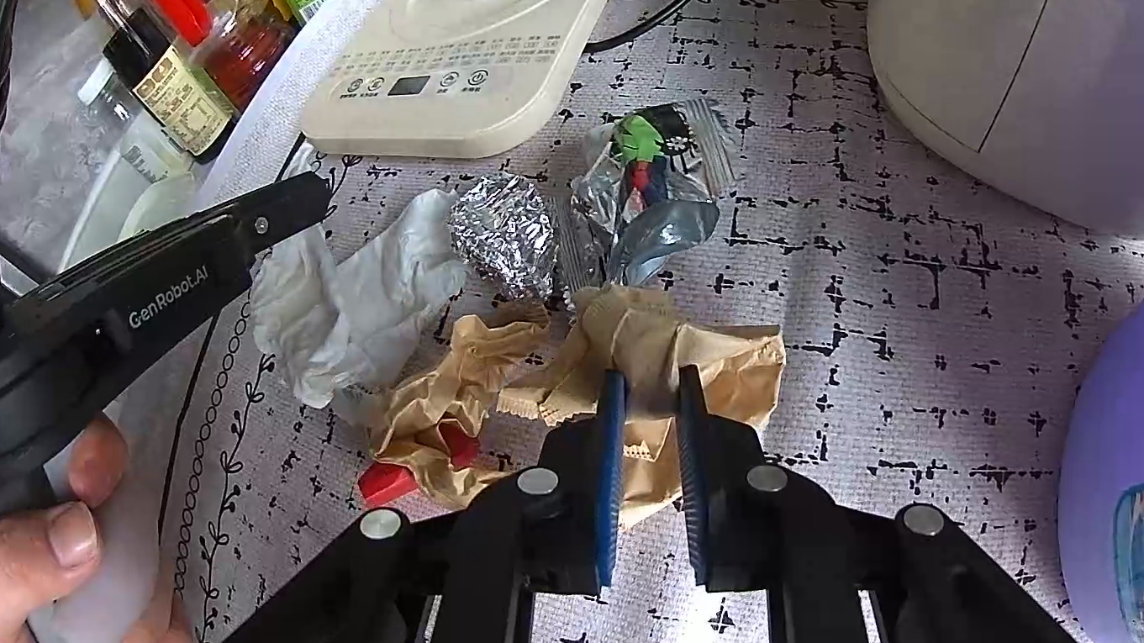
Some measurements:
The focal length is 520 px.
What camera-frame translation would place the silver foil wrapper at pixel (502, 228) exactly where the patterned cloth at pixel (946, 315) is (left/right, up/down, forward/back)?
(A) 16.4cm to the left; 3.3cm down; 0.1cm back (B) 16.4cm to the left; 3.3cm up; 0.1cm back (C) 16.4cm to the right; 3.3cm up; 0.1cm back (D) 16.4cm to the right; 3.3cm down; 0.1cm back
D
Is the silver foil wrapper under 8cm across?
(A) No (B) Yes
B
